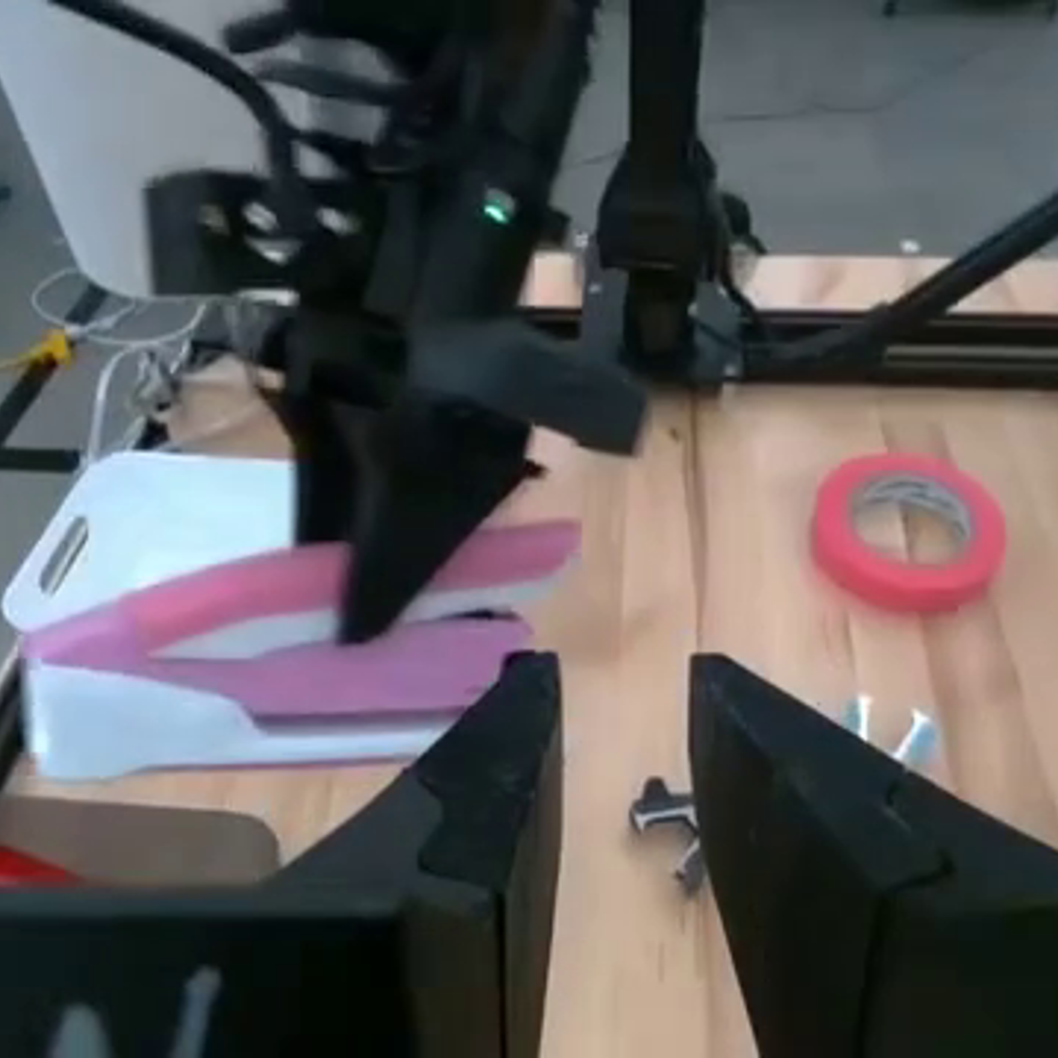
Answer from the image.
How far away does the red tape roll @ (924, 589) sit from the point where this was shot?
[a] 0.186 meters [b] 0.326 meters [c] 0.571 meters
[c] 0.571 meters

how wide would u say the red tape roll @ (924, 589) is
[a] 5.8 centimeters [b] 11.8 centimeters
[b] 11.8 centimeters

